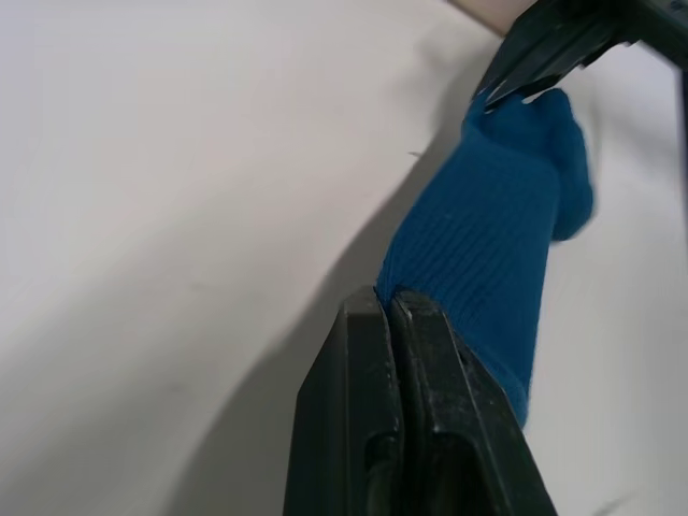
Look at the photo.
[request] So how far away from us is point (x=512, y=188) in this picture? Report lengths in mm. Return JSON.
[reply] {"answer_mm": 144}
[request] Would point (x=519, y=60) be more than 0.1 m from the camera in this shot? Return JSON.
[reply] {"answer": true}
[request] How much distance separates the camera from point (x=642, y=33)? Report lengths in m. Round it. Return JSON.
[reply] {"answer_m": 0.19}
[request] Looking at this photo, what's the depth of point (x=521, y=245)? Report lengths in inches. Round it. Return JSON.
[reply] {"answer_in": 5}
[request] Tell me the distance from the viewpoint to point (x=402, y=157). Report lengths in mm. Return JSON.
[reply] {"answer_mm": 187}
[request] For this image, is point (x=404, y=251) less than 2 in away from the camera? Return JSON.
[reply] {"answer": false}
